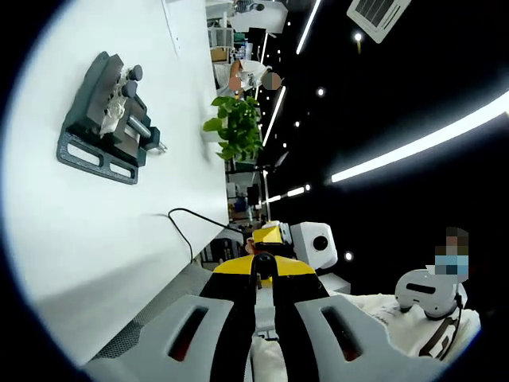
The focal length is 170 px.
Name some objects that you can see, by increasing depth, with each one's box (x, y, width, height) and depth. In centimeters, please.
green potted plant: [203, 96, 59, 66]; 72.1 cm
cardboard box: [211, 48, 16, 14]; 357.1 cm

